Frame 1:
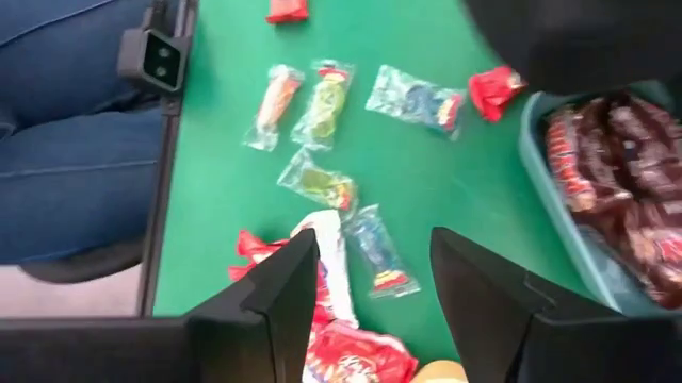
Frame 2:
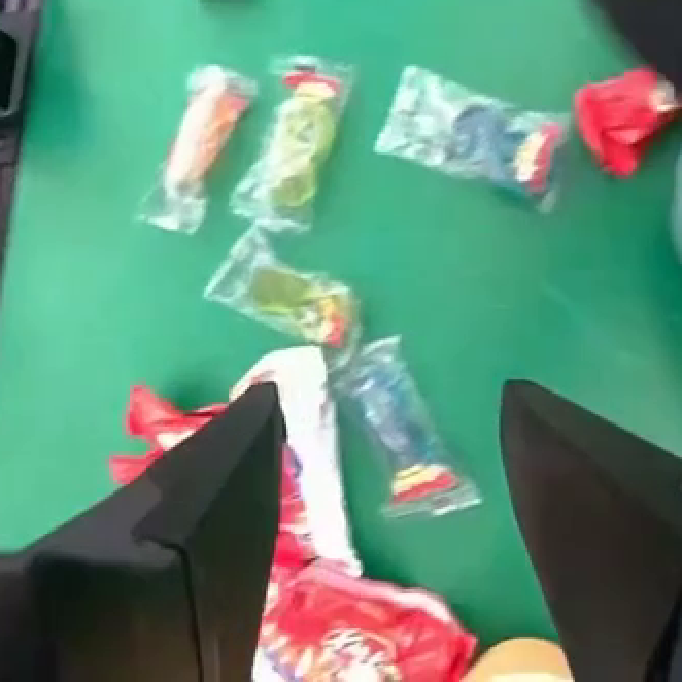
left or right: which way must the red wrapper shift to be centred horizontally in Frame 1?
left
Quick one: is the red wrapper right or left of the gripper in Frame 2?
right
